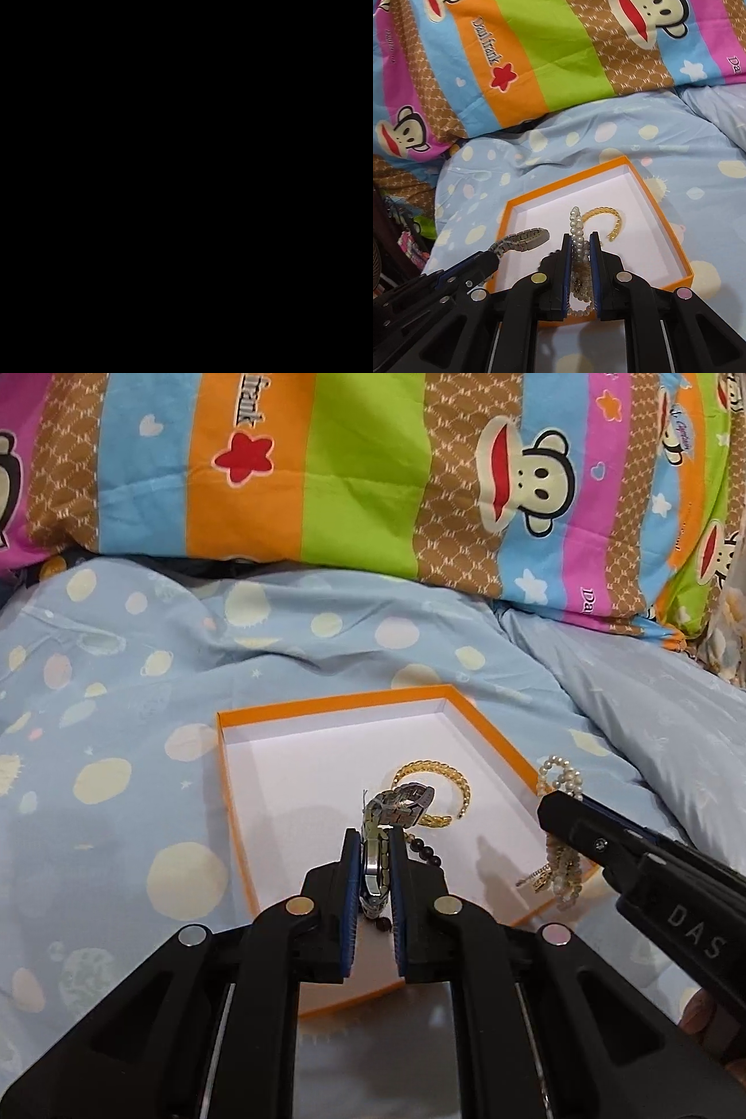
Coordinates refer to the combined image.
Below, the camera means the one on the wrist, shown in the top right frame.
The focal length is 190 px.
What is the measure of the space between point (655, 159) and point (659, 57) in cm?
27.4

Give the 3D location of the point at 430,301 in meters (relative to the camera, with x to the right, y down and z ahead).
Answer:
(-0.074, 0.062, 0.077)

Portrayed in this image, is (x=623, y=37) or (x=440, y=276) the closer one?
(x=440, y=276)

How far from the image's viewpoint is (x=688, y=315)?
0.047m

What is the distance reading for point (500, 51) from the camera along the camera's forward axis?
1.213ft

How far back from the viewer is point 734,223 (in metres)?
0.139

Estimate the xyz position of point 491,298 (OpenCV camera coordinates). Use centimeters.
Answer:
(-2.9, 4.5, 6.7)

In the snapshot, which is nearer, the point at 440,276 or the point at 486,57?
the point at 440,276

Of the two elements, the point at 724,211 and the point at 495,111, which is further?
the point at 495,111

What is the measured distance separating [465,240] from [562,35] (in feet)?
1.535

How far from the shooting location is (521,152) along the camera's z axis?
460 mm

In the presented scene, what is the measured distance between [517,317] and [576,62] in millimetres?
448

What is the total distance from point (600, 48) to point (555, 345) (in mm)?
490

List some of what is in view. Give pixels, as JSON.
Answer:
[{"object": "gold chain bracelet", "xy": [617, 222]}, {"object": "pearl bracelet", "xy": [577, 232]}]

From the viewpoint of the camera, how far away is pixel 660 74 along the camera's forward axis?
1.136ft

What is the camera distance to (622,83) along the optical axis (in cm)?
37.1

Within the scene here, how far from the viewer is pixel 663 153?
26.5 centimetres

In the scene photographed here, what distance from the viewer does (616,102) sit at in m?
0.357
